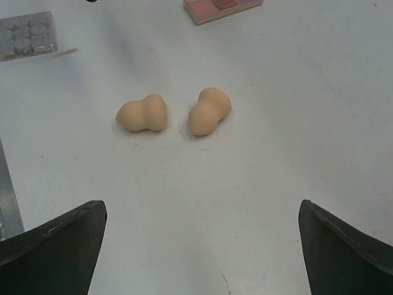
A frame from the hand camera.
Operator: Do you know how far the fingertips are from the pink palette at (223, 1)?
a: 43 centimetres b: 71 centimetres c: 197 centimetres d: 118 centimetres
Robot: a: 43 centimetres
